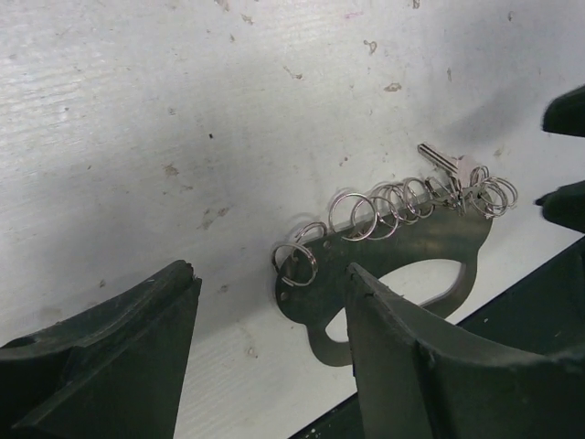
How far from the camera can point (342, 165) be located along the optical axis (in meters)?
0.20

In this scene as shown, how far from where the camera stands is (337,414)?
22.3 cm

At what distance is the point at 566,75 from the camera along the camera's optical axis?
0.913 feet

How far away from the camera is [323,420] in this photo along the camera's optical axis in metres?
0.22

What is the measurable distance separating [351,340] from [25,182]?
0.12 metres

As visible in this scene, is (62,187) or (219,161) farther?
(219,161)

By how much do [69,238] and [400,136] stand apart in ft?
0.54

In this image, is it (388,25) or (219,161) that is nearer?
(219,161)

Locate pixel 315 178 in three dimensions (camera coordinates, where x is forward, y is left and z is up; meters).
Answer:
(0.192, -0.011, 0.020)

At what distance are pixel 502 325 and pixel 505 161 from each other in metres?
0.12

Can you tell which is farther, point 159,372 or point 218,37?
point 218,37

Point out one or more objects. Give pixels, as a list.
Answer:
- keyring (417, 240)

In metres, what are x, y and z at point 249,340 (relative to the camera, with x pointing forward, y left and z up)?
(0.188, 0.020, -0.058)

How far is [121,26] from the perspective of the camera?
14.3cm

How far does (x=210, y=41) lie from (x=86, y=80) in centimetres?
5.0

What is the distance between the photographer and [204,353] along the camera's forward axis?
177mm

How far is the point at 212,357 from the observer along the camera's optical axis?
0.18 meters

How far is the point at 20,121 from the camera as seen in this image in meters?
0.13
